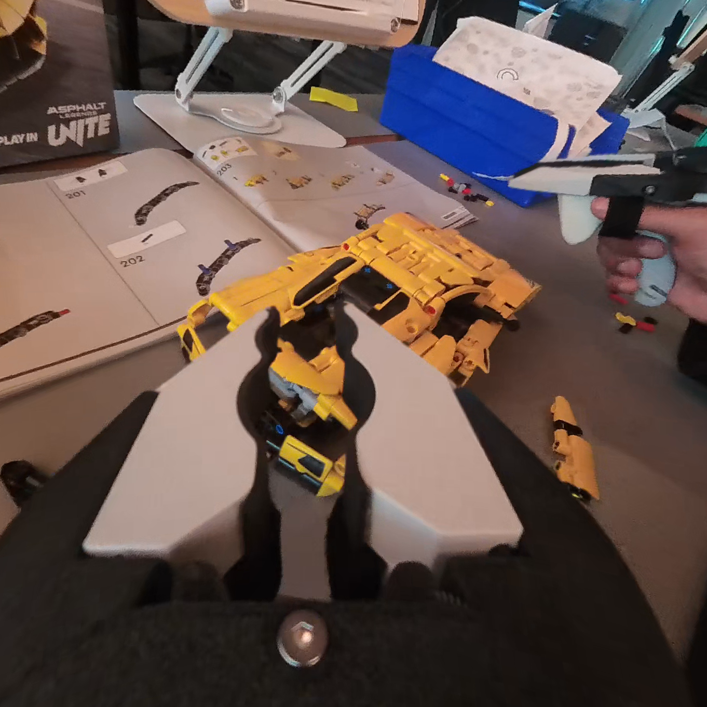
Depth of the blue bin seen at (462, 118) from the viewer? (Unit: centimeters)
56.0
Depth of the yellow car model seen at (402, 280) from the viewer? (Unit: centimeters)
23.6
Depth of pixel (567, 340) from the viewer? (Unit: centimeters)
37.1
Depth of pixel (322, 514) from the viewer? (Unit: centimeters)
20.0
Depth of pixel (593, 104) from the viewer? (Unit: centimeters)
58.3
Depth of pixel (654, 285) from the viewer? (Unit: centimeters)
36.6
